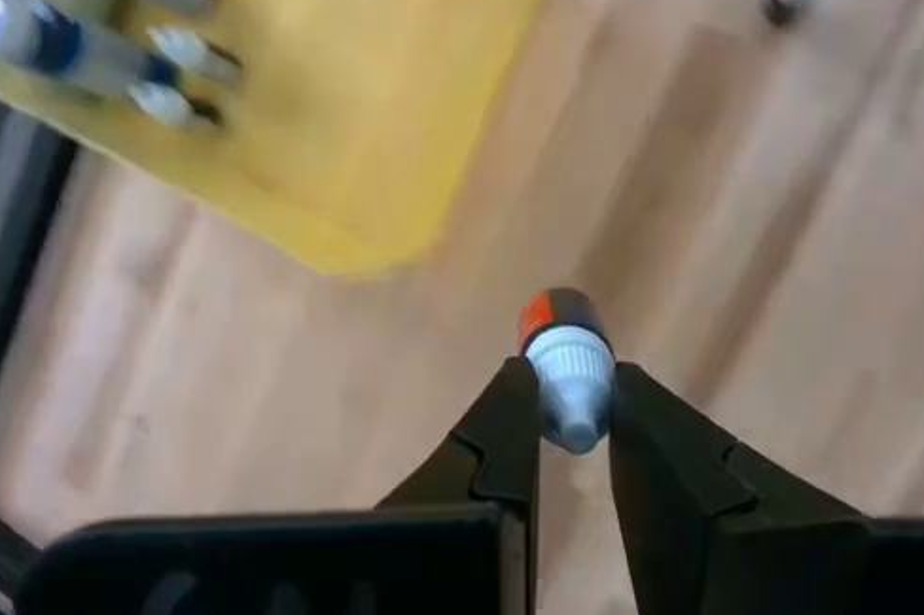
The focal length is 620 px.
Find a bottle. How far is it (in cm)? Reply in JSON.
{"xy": [71, 50], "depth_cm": 29.9}
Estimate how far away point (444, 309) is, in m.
0.321
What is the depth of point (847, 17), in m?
0.273
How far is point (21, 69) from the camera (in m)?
0.295
